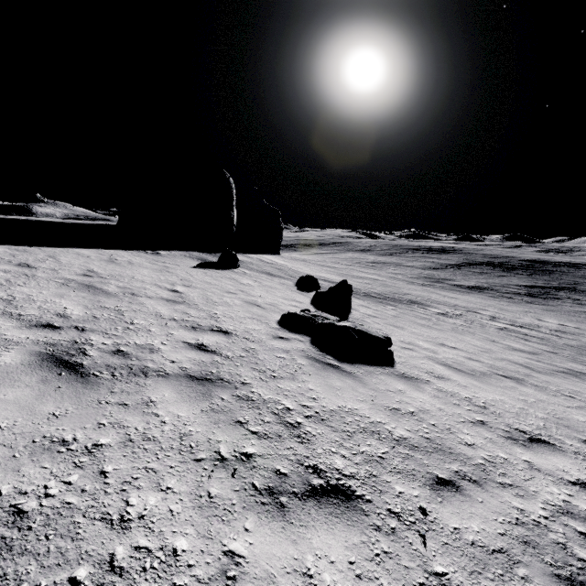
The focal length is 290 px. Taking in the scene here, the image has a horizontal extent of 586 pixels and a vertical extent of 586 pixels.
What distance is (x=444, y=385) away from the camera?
20.6 feet

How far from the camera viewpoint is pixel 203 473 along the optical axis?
257cm

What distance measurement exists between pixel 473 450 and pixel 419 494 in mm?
1596

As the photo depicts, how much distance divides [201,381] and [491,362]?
9.37 metres

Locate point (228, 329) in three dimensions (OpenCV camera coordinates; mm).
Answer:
(-1424, 798, 6465)

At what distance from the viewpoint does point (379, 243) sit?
257 ft

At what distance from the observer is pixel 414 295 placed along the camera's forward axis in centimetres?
2395

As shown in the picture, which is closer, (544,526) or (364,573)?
(364,573)

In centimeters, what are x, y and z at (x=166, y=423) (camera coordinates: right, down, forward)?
(-133, 137, 308)

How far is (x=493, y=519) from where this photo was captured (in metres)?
2.82

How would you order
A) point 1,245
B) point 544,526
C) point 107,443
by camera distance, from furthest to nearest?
point 1,245, point 544,526, point 107,443

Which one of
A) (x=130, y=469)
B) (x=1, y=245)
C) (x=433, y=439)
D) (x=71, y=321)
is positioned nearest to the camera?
(x=130, y=469)

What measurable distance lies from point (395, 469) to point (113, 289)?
7.35m

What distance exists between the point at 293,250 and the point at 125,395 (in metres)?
74.5

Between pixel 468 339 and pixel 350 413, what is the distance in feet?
35.7

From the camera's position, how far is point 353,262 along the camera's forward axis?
43.8 metres

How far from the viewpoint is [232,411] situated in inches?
140

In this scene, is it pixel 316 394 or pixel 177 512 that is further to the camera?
pixel 316 394

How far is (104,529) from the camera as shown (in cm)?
196

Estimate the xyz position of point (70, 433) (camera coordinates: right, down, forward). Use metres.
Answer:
(-2.03, 1.28, 2.67)

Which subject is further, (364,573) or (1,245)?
(1,245)

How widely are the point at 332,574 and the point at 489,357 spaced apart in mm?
10233

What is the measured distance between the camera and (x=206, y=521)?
2.17 meters
